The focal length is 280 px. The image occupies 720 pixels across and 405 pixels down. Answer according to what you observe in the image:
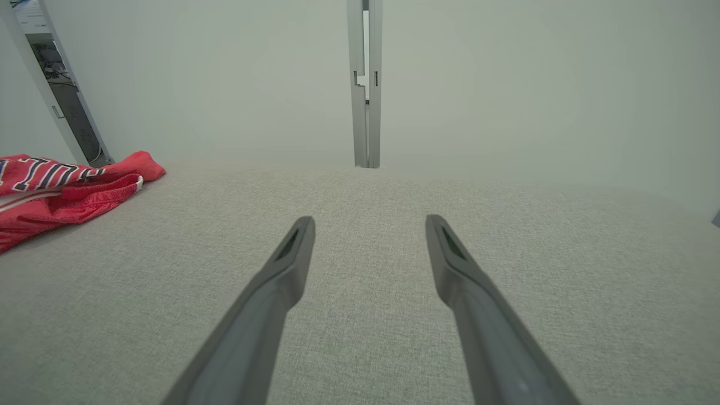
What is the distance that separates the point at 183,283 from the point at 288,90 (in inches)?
25.42

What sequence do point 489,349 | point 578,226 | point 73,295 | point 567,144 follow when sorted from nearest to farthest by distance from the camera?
point 489,349 < point 73,295 < point 578,226 < point 567,144

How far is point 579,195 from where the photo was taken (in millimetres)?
400

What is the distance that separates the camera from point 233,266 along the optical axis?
280mm

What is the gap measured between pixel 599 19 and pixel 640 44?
0.347ft

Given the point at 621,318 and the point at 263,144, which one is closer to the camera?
the point at 621,318

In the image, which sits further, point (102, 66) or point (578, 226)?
point (102, 66)

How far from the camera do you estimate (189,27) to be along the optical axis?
0.746 m

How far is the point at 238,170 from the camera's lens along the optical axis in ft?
1.635

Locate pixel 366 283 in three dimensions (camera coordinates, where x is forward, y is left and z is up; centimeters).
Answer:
(25.4, -0.7, -7.5)

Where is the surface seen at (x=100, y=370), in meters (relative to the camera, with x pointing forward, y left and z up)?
(0.202, 0.199, -0.130)

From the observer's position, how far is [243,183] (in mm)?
443

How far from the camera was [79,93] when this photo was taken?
0.927 m

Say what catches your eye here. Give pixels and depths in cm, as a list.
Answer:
- garment (62, 189): 35.7 cm

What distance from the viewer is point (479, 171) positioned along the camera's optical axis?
0.769 metres

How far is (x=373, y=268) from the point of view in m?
0.270

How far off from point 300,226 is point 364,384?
0.472 feet

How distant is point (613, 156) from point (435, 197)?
0.614 m
